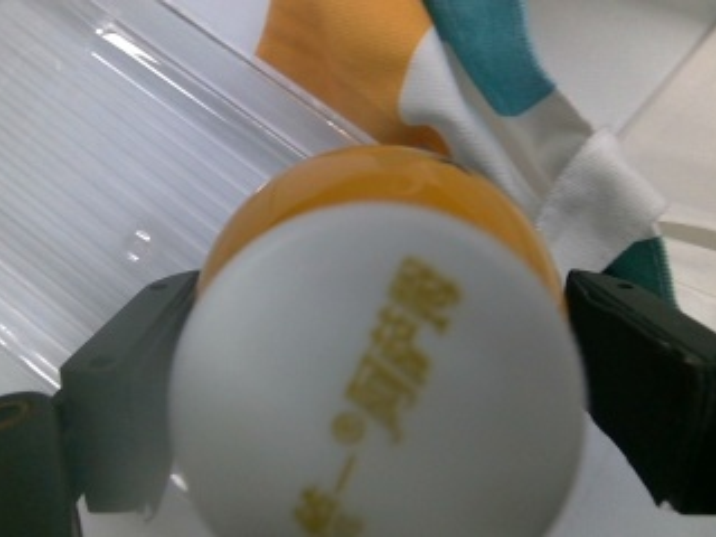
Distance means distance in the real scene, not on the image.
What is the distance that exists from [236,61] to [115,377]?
17.6 centimetres

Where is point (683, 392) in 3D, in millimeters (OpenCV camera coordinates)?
(46, 18, 71)

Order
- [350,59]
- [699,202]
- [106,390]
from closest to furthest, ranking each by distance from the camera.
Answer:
[106,390] < [350,59] < [699,202]

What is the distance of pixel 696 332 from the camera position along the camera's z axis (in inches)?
3.02

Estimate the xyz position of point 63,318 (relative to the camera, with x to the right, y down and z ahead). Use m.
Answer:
(-0.131, 0.022, 0.211)

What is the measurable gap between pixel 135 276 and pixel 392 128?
13.2 centimetres

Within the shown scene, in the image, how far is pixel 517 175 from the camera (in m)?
0.139

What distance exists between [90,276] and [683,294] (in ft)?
0.731

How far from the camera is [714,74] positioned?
0.199 metres

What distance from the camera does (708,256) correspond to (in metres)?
0.158

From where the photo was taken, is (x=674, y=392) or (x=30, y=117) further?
(x=30, y=117)

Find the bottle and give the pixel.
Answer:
[381, 379]

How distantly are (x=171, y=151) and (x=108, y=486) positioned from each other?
0.169 m

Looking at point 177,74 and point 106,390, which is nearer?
point 106,390

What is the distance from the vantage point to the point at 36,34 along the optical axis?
210 mm

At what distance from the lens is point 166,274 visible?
0.683ft

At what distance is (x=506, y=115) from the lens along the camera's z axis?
14.3 cm

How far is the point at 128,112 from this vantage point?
0.208m
